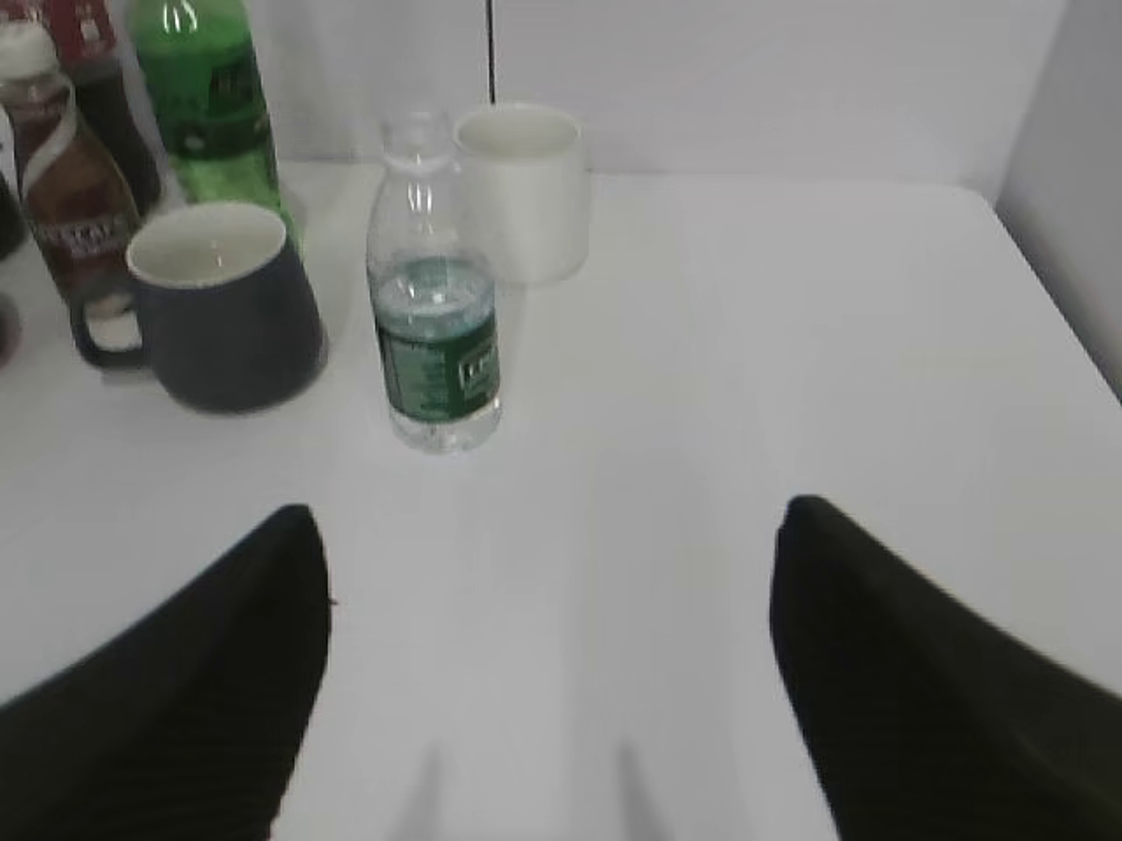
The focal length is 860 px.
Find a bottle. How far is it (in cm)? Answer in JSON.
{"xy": [430, 284], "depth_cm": 36.5}
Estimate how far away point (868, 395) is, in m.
0.46
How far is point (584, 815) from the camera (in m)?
0.30
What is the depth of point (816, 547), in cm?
10.5
